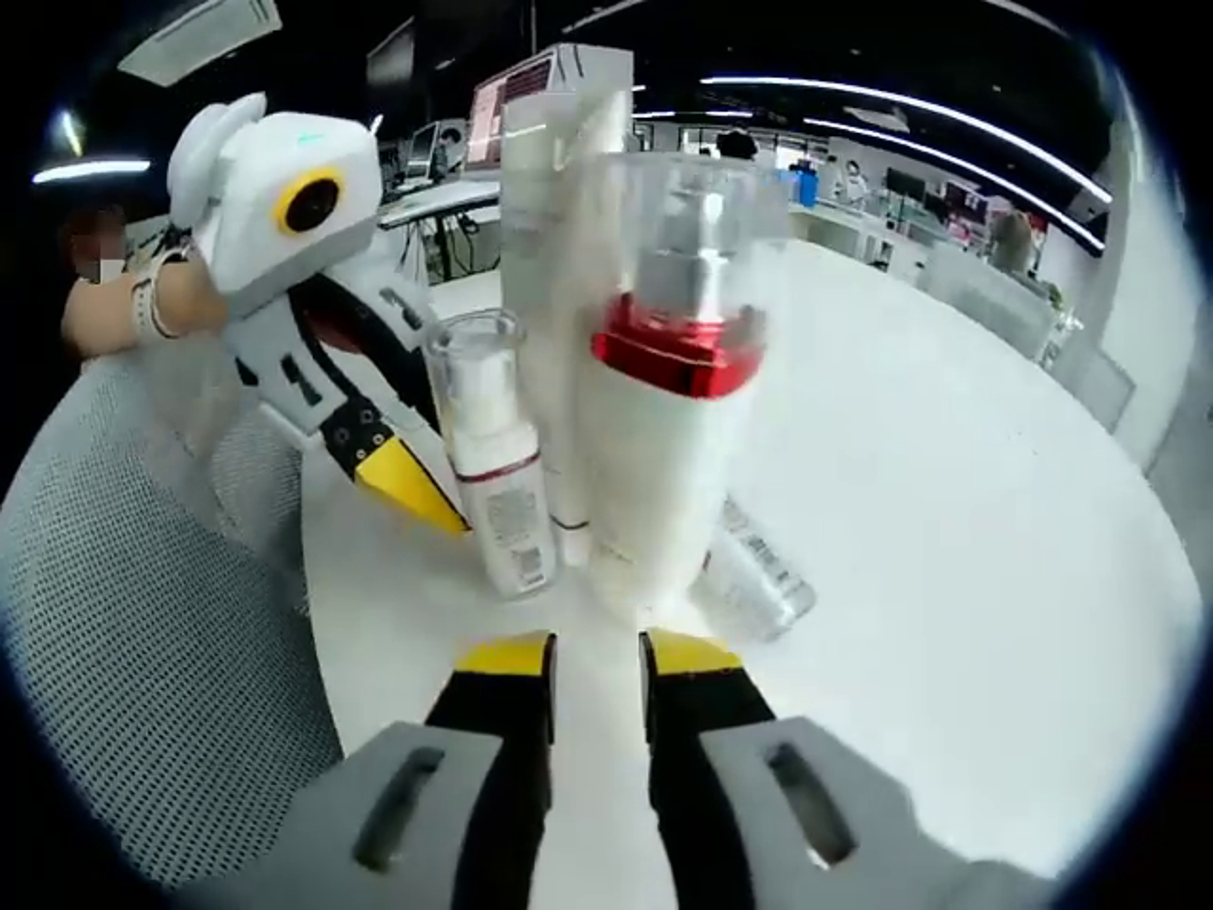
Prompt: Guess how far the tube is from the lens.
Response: About 9 cm.

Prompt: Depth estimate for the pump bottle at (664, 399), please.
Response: About 9 cm.

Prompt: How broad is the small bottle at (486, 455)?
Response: About 3 cm.

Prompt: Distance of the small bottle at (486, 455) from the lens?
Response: About 11 cm.

